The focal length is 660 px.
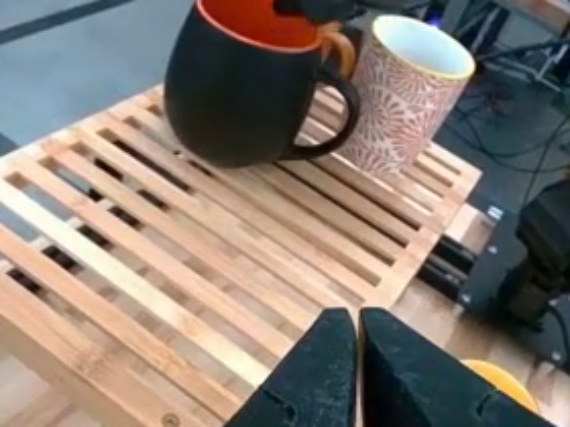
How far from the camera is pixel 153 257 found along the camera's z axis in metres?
0.41

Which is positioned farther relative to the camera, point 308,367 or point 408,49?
point 408,49

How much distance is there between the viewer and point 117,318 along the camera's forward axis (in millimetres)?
364

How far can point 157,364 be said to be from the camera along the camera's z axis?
1.146 feet

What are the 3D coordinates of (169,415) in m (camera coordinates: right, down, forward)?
(-0.058, 0.102, 0.332)

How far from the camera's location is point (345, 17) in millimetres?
368

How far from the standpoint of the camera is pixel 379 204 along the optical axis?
53.0 centimetres

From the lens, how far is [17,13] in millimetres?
2631

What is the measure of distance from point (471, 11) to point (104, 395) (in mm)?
3036

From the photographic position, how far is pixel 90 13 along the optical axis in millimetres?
2811

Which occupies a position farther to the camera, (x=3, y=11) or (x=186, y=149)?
(x=3, y=11)

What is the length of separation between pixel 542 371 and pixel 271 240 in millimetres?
402

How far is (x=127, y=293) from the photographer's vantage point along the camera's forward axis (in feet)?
1.25

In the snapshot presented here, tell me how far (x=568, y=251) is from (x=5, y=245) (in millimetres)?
503

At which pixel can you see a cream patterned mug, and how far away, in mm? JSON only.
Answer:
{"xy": [408, 98], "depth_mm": 488}

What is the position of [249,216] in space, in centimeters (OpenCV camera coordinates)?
(-2.5, 0.2, 46.3)

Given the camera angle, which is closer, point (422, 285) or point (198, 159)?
point (198, 159)

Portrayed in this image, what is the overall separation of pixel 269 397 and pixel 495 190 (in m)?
2.55
